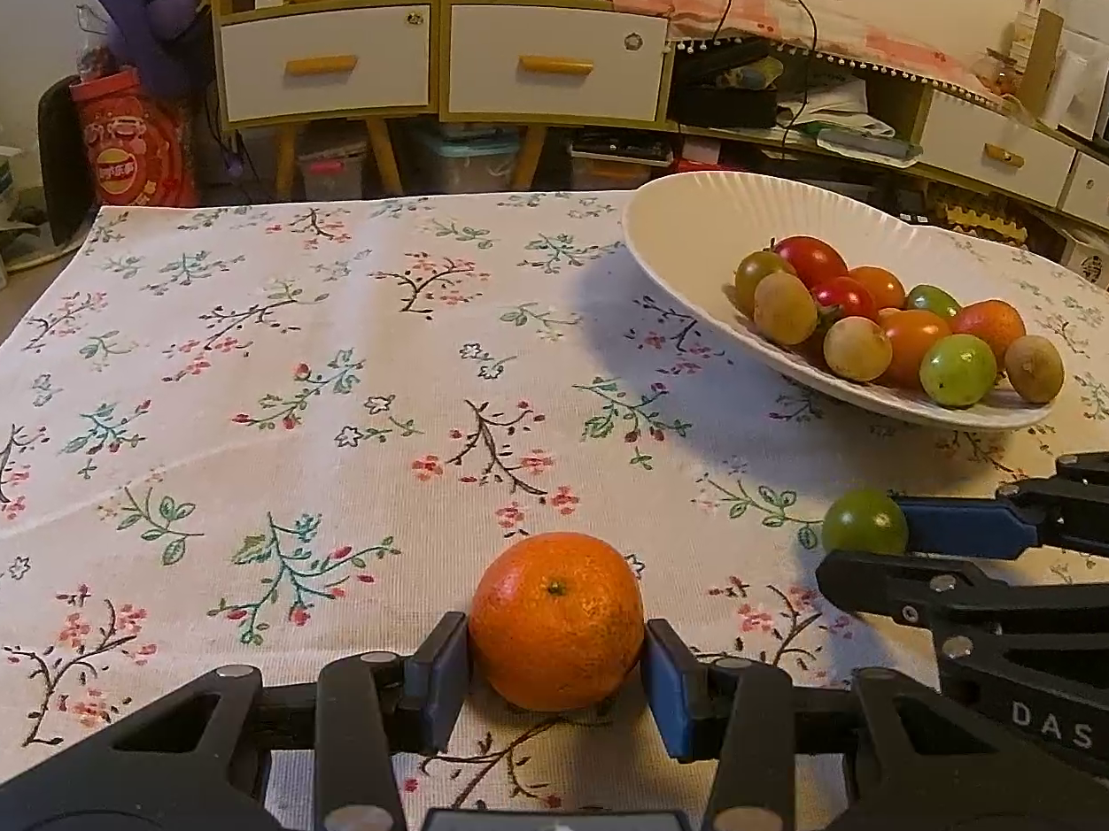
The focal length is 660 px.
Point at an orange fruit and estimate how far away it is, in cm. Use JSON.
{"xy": [557, 607], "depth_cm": 13.4}
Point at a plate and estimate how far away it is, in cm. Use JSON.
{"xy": [690, 227], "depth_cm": 29.4}
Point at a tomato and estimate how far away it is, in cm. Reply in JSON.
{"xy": [813, 259], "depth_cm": 26.8}
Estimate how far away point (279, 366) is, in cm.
24.3
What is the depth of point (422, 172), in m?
1.143
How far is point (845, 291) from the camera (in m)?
0.247
